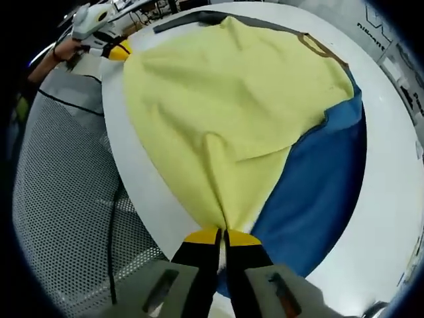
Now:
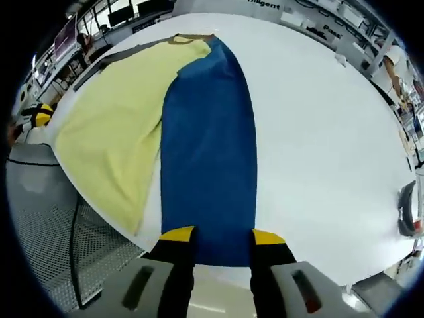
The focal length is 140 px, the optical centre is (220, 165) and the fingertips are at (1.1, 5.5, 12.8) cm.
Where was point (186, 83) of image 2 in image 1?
[325, 134]
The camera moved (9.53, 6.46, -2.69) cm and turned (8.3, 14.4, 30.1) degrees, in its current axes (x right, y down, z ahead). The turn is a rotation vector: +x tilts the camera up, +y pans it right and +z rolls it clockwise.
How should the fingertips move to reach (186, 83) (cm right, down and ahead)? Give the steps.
Match in image 1: (325, 134)
Lens distortion: too large to triangulate
Depth by eye: about 16.0 cm
Right of the camera: about -4.5 cm
Down from the camera: about -11.0 cm
From the fingertips = (right, down, depth) - fingertips = (-4.5, -11.0, 16.0) - (1.1, 5.5, 12.8) = (-5.6, -16.5, 3.2) cm
Would the fingertips close on that exact spot? no
